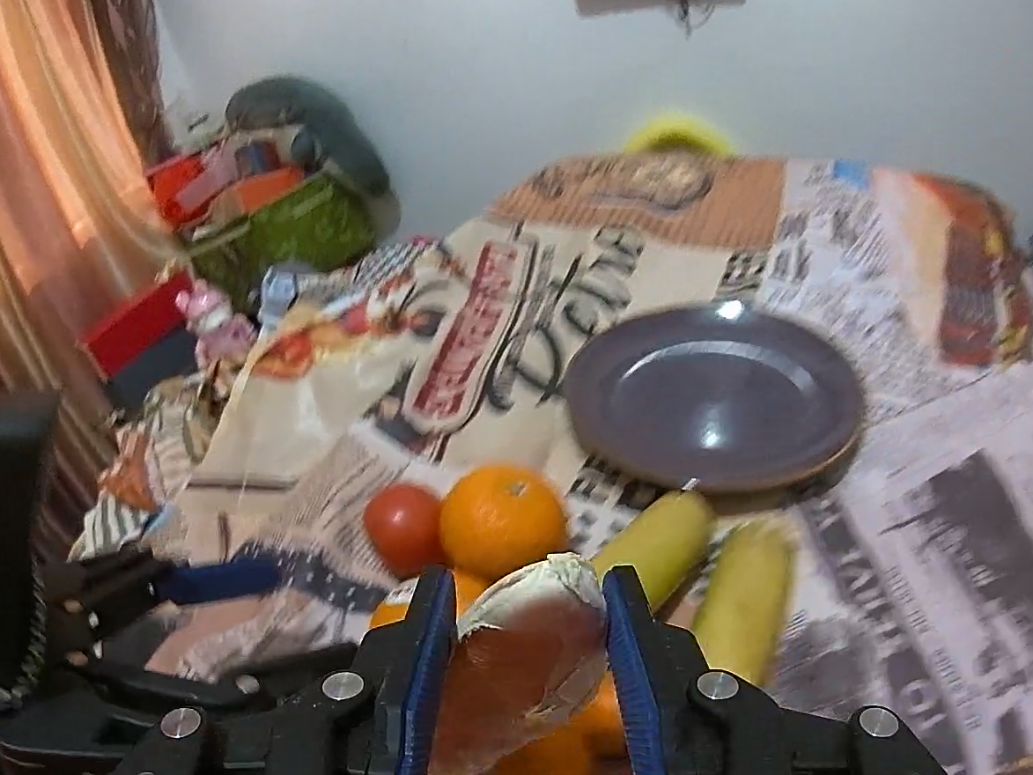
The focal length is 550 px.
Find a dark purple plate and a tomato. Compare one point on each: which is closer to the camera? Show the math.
Dark purple plate: at (726, 398), depth ≈ 33.1 cm
Tomato: at (404, 513), depth ≈ 27.6 cm
Depths: 27.6 < 33.1
Answer: tomato
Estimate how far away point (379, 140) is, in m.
1.437
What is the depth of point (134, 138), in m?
1.320
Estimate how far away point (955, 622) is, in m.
0.187
